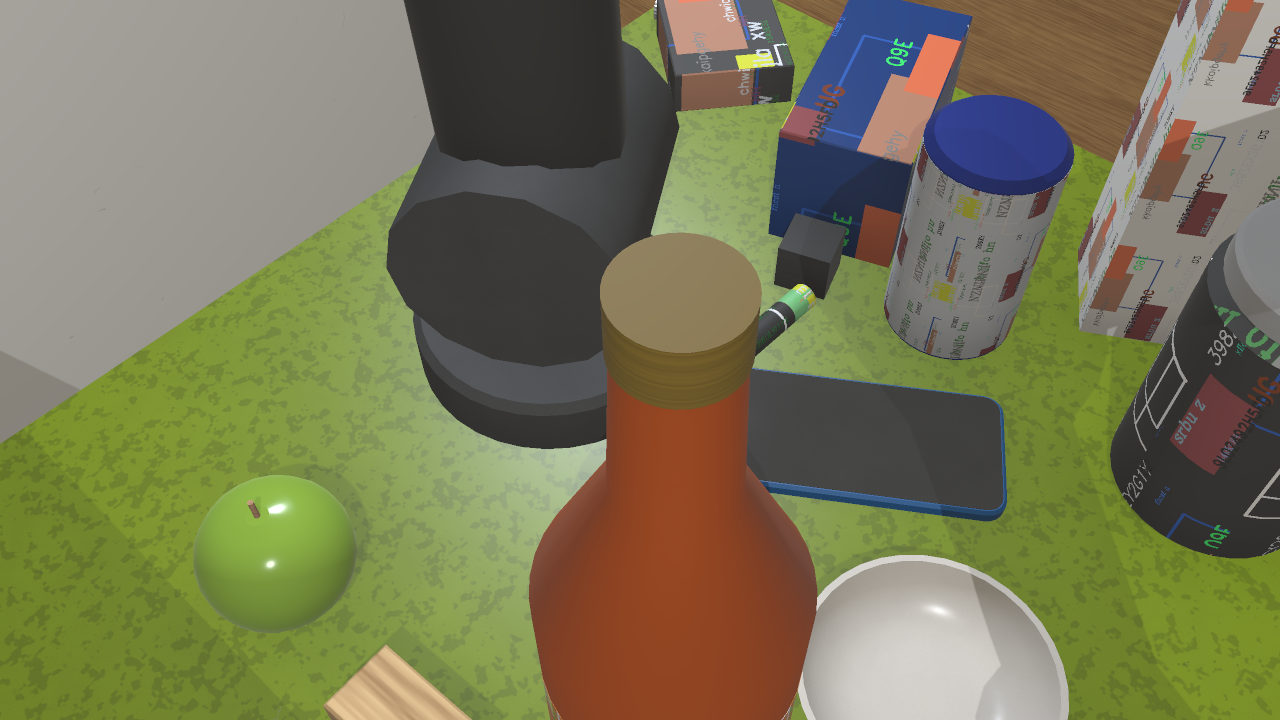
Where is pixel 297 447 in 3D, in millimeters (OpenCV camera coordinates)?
(-166, 42, 555)

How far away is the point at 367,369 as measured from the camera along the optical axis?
1.918ft

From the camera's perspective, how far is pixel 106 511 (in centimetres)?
53.3

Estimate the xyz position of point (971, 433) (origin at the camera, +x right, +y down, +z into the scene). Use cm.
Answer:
(15.8, 3.5, 54.6)

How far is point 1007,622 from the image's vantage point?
477mm

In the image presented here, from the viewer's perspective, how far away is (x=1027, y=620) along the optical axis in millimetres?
471

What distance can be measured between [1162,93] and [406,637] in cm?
41.2

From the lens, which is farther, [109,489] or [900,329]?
[900,329]

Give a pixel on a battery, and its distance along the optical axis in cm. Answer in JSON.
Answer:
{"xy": [783, 315], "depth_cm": 58.7}

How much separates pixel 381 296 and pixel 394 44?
25.2 centimetres

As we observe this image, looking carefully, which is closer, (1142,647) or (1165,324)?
(1142,647)

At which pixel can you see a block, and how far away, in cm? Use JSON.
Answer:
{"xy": [809, 254], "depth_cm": 59.3}

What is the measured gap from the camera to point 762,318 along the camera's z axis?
0.585 meters

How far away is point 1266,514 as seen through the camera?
18.75 inches

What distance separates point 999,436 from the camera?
545 mm

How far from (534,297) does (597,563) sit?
0.229 meters

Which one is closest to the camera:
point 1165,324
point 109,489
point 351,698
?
point 351,698

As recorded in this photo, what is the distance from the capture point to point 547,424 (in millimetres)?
532

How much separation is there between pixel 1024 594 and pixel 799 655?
252mm
